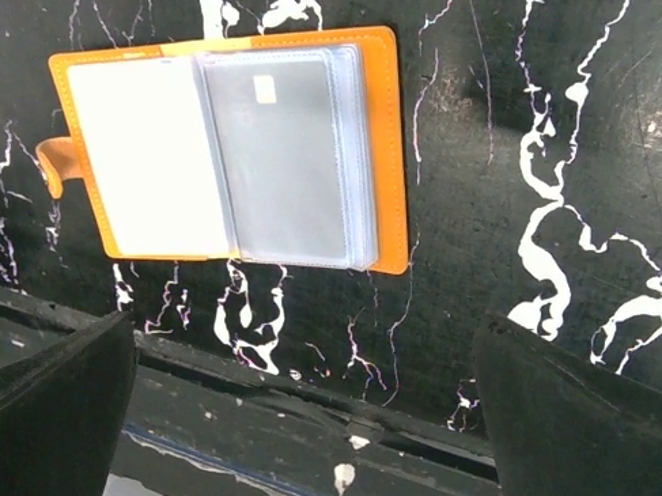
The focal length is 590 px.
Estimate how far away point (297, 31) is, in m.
0.230
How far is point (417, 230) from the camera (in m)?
0.253
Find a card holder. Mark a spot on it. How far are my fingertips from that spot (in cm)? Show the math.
Where the fingertips would meet: at (302, 322), depth ≈ 14.9 cm
Card holder: at (238, 158), depth ≈ 25.2 cm
Forward = object depth − fingertip depth = 25.2 − 14.9 = 10.3 cm
Right of the fingertips ≈ -2.8 cm
Down from the fingertips ≈ -5.7 cm
Distance = √(forward² + right² + down²) = √(10.3² + (-2.8)² + (-5.7)²) = 12.1 cm
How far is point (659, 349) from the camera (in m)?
0.239
